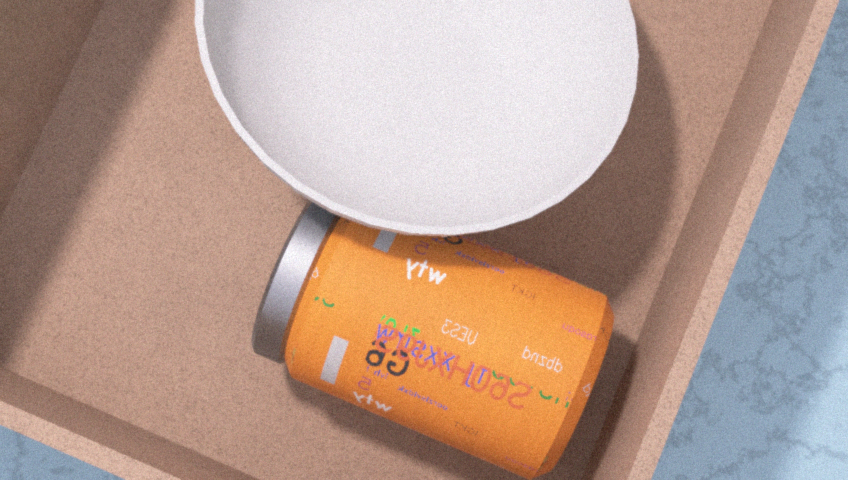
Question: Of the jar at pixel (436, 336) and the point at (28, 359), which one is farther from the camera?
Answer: the point at (28, 359)

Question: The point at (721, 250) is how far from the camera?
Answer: 0.456 meters

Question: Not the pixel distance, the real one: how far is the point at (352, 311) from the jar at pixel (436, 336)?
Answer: 0.034 meters

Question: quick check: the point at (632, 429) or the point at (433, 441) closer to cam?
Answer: the point at (632, 429)

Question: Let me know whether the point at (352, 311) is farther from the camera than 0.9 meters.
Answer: nope

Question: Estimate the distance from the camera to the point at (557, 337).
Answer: 0.489 meters

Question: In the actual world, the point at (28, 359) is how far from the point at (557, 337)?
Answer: 0.241 meters

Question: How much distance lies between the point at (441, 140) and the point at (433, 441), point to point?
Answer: 0.133 meters

